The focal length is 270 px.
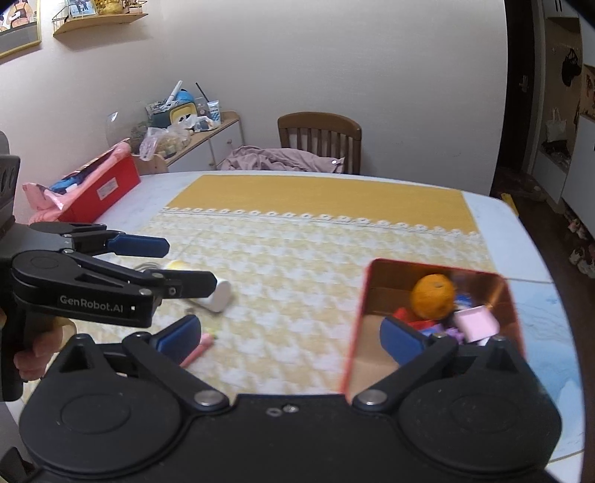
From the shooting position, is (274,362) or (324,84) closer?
(274,362)

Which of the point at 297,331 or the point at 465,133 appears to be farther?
the point at 465,133

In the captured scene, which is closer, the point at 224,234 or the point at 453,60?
the point at 224,234

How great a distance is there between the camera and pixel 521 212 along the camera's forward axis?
5.463 ft

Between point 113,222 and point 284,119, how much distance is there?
35.41 inches

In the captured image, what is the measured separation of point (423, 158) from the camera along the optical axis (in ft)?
3.762

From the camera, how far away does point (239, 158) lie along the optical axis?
1088 mm

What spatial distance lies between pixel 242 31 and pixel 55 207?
3.553ft

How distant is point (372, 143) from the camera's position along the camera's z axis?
1181mm

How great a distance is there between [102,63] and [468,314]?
4.495ft

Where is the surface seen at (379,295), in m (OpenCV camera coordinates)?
(0.113, 0.053, 0.341)

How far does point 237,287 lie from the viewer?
0.396 m

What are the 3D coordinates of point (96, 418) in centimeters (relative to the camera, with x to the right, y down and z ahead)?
(-3.9, 3.3, 3.8)

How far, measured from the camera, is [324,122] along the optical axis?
3.603ft

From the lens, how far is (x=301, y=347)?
1.014 feet

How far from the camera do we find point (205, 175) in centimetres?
73.7

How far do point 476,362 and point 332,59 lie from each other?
1.267 m

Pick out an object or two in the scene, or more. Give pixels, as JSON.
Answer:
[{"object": "pink pen-like stick", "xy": [199, 349]}]
